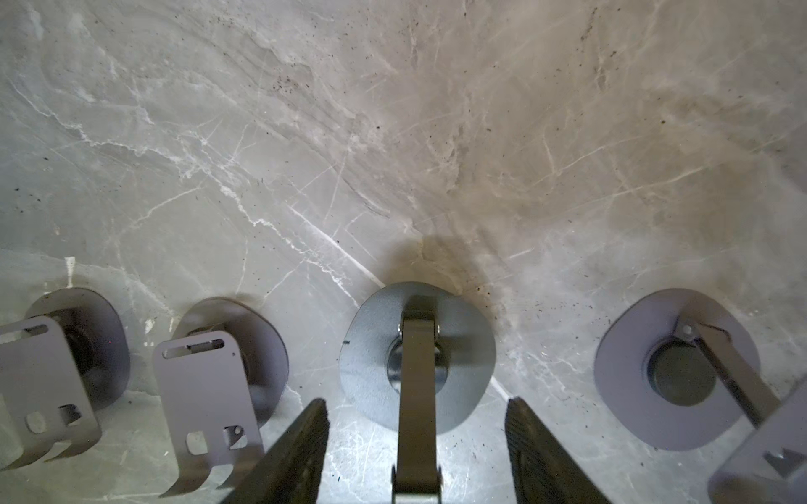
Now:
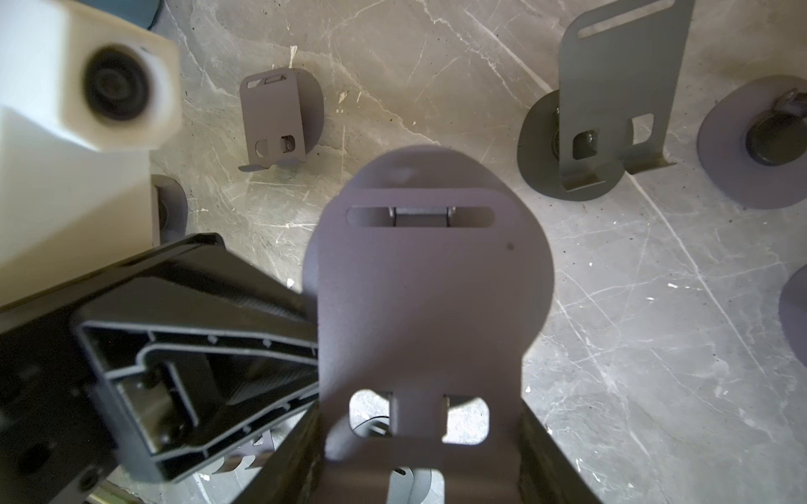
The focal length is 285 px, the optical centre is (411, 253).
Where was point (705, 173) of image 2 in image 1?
[607, 409]
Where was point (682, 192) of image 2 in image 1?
[584, 434]
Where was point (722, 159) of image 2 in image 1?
[624, 392]
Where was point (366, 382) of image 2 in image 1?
moved
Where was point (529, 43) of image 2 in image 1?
[379, 251]
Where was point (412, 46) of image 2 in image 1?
[231, 256]
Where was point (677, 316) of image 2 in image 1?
out of view
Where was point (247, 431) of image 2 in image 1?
moved
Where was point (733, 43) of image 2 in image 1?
[621, 248]
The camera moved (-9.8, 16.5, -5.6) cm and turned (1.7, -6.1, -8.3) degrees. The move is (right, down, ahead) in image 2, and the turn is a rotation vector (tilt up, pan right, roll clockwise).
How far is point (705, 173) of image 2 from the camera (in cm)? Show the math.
Match in image 1: (607, 409)
Lens distortion: small, but non-square pixels can throw off triangulation
Depth by eye: about 21.1 cm
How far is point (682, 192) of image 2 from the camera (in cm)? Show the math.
Match in image 1: (584, 434)
Lens distortion: small, but non-square pixels can throw off triangulation
Depth by eye: about 21.4 cm
